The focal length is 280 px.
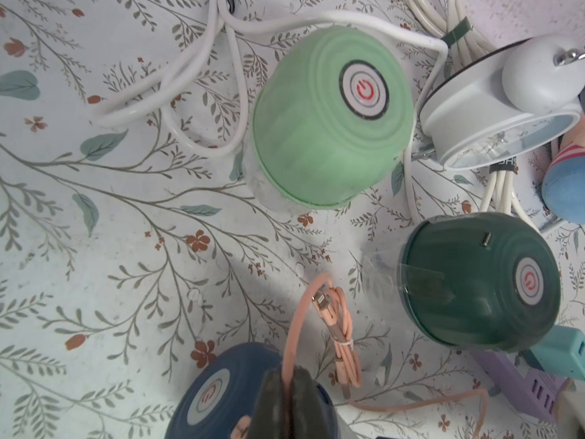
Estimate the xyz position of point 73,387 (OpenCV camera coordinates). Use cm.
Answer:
(-13.1, 9.4, 16.3)

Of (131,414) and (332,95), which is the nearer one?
(332,95)

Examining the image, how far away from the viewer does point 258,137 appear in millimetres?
153

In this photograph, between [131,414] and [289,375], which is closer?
[289,375]

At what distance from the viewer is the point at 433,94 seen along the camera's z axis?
0.239 meters

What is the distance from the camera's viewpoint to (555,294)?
16.1 centimetres

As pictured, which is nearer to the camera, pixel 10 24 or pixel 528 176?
pixel 10 24

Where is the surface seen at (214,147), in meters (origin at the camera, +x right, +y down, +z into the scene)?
(-0.060, -0.051, 0.213)

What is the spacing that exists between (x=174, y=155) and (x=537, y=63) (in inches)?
9.58

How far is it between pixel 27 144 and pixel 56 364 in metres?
0.128

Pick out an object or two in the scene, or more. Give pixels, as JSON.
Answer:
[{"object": "peach cable", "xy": [296, 327]}]

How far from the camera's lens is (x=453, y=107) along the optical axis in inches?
8.88

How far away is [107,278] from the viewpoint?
6.98 inches

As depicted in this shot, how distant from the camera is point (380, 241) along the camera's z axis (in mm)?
243

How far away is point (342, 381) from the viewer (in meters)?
0.216

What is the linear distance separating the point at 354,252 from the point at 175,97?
0.600 ft

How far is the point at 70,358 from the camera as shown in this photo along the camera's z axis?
0.165 m

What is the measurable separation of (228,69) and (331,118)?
5.60 inches
